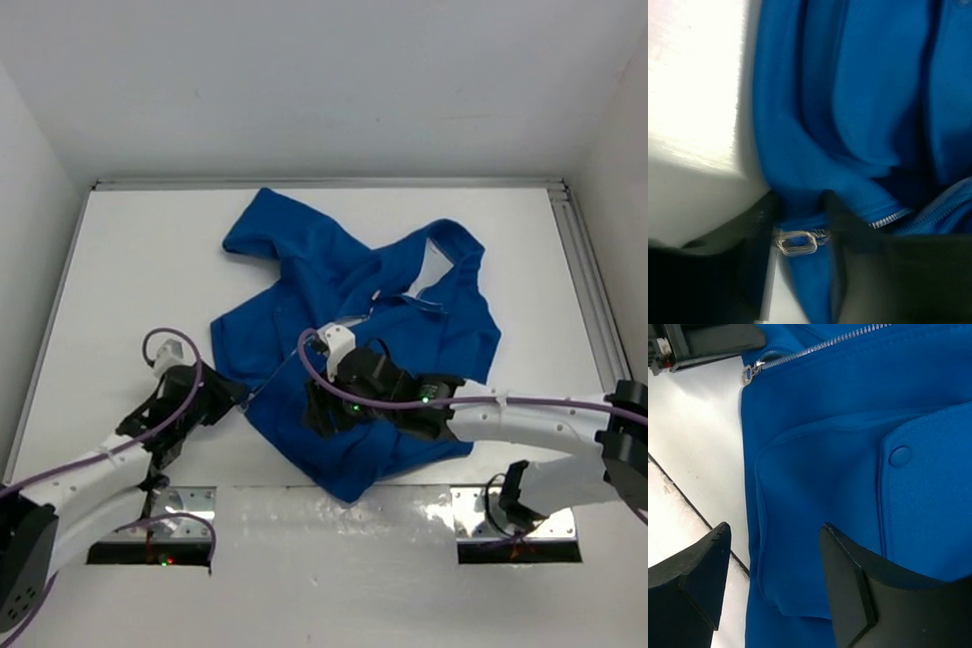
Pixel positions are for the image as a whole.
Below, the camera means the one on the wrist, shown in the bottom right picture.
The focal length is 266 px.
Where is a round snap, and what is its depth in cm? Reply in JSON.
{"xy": [900, 455], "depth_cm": 17.7}
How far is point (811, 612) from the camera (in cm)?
21.3
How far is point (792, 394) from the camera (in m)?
0.220
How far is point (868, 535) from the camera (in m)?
0.198
